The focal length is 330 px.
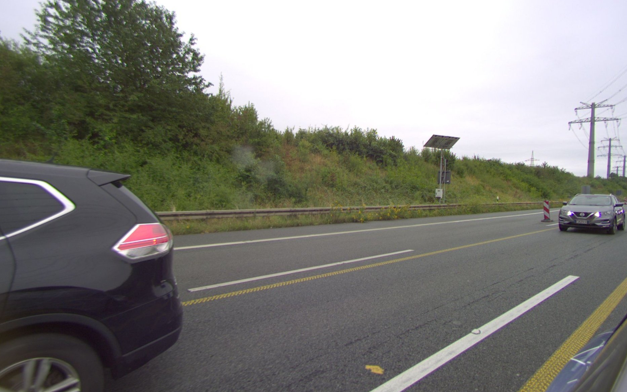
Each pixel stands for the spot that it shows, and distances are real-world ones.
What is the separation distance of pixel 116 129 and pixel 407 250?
51.5 feet

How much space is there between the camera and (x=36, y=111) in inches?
682

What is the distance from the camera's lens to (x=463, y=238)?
36.5 feet

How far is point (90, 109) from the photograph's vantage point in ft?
56.0

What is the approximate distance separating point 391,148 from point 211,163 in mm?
21703

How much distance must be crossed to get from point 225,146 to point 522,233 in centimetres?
1633

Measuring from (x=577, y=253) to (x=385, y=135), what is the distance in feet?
93.9

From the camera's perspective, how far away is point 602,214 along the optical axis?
12935mm

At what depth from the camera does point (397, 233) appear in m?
12.3

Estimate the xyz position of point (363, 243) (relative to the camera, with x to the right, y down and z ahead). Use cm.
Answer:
(149, 135, 996)

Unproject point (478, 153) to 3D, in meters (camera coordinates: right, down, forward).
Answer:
(28.48, -6.99, 57.84)

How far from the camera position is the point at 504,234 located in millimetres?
12285

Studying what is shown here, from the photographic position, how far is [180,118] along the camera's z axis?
1876 cm

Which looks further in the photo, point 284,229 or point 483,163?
point 483,163

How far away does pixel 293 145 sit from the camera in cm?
2758

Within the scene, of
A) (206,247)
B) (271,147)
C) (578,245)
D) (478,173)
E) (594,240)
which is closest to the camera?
(206,247)

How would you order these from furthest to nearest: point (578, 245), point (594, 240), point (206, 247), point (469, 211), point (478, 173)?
point (478, 173), point (469, 211), point (594, 240), point (578, 245), point (206, 247)

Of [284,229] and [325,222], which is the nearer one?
[284,229]

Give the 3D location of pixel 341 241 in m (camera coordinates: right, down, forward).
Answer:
(0.86, 1.34, 10.33)

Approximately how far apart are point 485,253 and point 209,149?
15.1 meters

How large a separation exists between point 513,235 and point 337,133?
2055 centimetres

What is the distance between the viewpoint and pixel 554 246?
31.0ft

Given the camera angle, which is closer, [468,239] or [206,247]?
[206,247]
